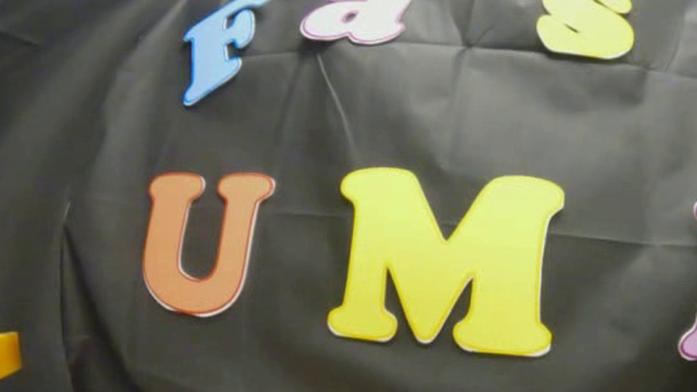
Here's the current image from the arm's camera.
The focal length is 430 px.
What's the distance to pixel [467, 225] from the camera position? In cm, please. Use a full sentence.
The distance between the lens and pixel [467, 225] is 61.9cm.
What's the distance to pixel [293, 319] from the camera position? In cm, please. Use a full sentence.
The distance between the lens and pixel [293, 319] is 68.4cm.
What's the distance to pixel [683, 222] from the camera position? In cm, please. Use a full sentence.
The distance between the lens and pixel [683, 222] is 49.9cm.
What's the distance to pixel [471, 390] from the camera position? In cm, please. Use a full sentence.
The distance between the lens and pixel [471, 390] is 54.2cm.
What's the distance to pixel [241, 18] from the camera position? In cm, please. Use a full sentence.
The distance between the lens and pixel [241, 18] is 89.3cm.
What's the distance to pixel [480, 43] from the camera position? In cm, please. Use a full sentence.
The distance between the lens and pixel [480, 43] is 72.7cm.
